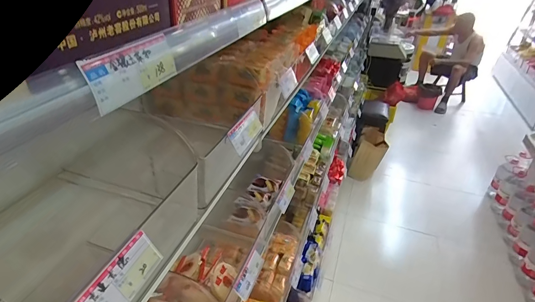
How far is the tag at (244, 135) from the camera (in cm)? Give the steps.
Opposite edges: (259, 118), (232, 146)
Actual size ≈ 6.3 cm
Size in the image = √((259 − 232)² + (146 − 118)²) = 39 px
Focal length ≈ 330 px
Distance = focal length × actual size ÷ size in the image = 330 × 6.3 ÷ 39 = 53.3 cm
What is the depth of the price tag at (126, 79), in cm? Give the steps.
Opposite edges: (89, 88), (170, 50)
Actual size ≈ 7.7 cm
Size in the image = √((170 − 89)² + (88 − 50)²) = 89 px
Distance = focal length × actual size ÷ size in the image = 330 × 7.7 ÷ 89 = 28.6 cm
